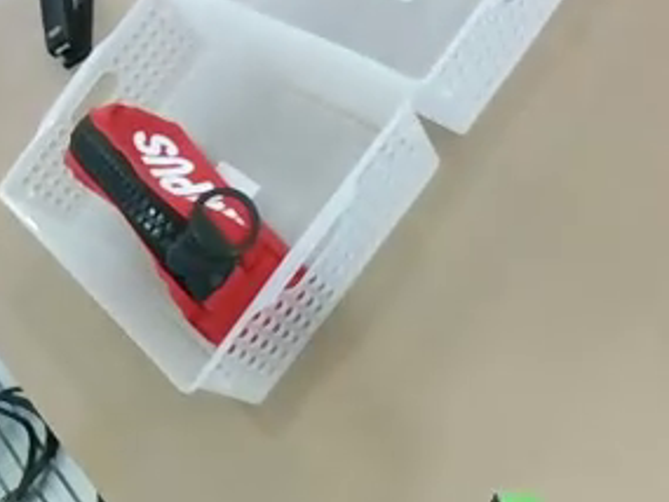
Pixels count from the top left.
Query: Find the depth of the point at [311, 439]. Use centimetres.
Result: 49.9 cm
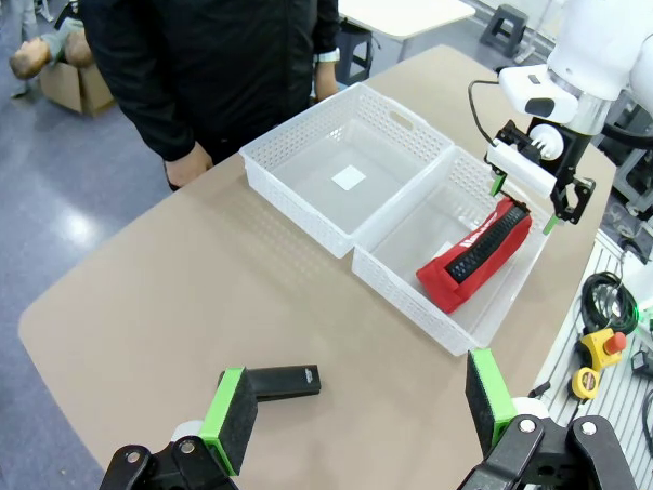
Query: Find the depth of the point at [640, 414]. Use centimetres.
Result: 60.6 cm
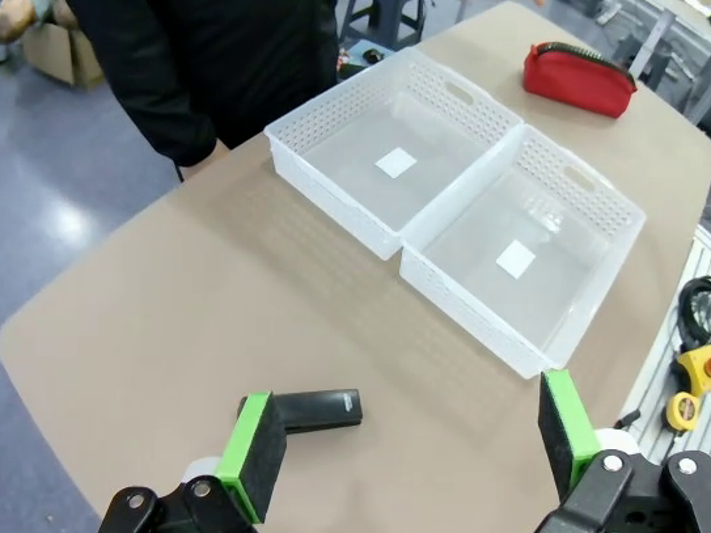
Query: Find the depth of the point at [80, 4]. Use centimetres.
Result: 41.7 cm
